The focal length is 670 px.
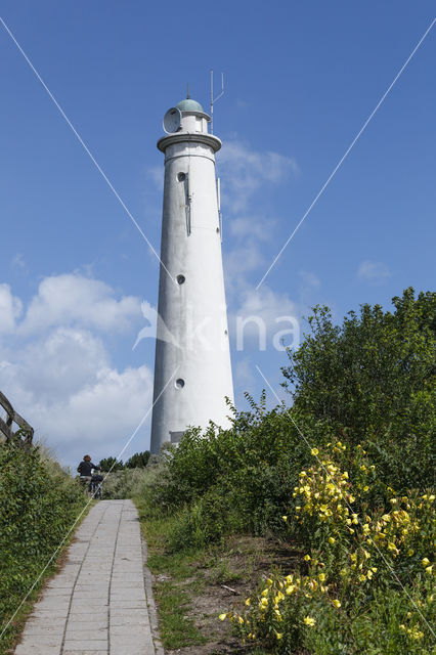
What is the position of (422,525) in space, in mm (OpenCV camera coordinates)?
(2249, 2181, 7336)

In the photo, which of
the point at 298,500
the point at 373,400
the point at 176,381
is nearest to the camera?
the point at 298,500

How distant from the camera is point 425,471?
29.8 feet

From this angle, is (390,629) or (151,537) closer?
(390,629)

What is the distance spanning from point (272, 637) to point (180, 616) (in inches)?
67.8

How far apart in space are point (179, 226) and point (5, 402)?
14.2 m

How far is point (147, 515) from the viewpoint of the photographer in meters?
14.7

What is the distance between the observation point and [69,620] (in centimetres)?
718

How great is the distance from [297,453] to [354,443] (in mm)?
2513

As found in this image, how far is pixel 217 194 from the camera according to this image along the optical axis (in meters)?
26.5

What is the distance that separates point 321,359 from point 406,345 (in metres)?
2.07

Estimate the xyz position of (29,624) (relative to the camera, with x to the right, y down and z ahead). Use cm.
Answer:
(-199, 313, 702)

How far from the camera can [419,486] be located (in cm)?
892

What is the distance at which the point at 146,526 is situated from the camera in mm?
13164

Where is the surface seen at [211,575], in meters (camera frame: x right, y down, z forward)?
(-0.09, 3.26, 8.76)

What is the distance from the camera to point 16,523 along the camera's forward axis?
8.60 metres

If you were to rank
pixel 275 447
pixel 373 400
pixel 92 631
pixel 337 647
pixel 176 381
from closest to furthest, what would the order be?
pixel 337 647 < pixel 92 631 < pixel 275 447 < pixel 373 400 < pixel 176 381

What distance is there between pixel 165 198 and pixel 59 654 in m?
21.8

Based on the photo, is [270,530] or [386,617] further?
[270,530]

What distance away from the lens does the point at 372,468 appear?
28.4 ft

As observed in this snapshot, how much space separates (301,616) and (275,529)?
380 centimetres

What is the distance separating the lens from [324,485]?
7754mm
